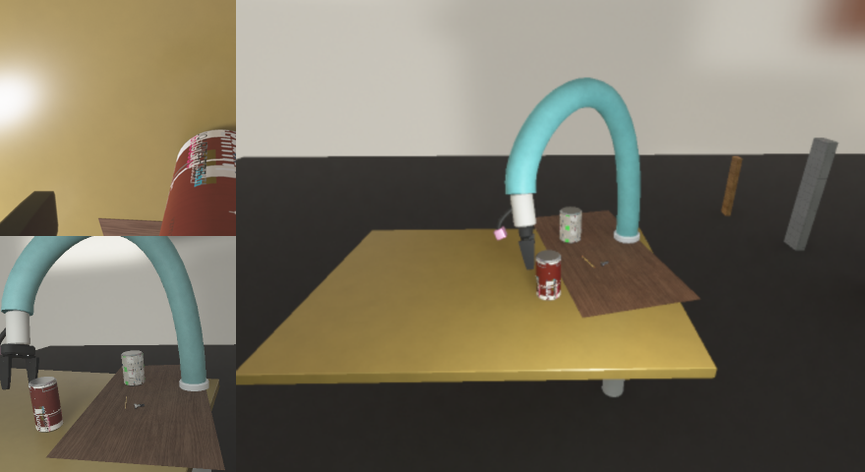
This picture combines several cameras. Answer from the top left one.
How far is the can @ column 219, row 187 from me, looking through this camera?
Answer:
About 12.3 centimeters.
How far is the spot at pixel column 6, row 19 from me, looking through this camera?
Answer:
About 20.8 centimeters.
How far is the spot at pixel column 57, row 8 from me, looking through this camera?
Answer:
About 19.1 centimeters.
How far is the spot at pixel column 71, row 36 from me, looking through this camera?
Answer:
About 19.5 centimeters.
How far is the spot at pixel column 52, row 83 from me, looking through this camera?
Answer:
About 21.7 centimeters.
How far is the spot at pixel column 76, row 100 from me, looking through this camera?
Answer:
About 21.6 centimeters.
